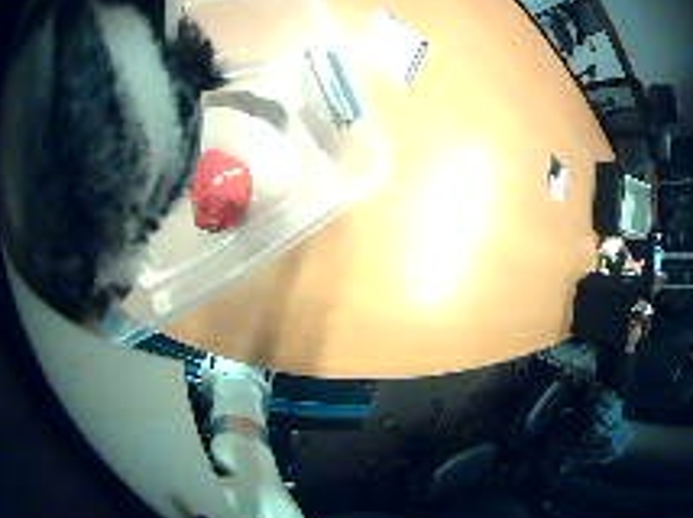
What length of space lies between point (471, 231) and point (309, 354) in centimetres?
46.4

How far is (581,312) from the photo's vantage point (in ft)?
2.640

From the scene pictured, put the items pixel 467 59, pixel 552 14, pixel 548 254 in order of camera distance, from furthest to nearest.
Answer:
pixel 552 14, pixel 548 254, pixel 467 59

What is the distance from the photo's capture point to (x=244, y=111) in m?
0.360

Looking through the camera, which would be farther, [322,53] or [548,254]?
[548,254]

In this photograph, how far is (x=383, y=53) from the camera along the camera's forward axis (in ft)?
1.290

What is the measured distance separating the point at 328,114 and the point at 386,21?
0.348 metres

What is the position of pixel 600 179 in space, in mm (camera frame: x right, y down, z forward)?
(1321, -303, 757)

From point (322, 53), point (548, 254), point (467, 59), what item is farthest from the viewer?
point (548, 254)

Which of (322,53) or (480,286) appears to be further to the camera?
(480,286)

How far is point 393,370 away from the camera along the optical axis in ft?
1.853

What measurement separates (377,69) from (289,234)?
402 millimetres

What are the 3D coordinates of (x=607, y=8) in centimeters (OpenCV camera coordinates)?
(253.5, -238.5, 45.9)

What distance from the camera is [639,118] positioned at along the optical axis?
1065mm

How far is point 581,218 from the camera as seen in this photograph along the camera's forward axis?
784 millimetres

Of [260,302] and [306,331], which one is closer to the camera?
[260,302]

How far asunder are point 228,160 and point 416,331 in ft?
1.643

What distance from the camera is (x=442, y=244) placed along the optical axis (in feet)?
1.774

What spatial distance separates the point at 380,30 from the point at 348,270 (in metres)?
0.526

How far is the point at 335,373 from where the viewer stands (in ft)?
1.708

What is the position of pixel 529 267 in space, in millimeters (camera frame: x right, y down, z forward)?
(593, 72, 676)

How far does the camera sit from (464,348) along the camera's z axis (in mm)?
628

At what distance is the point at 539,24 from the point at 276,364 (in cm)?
336.7
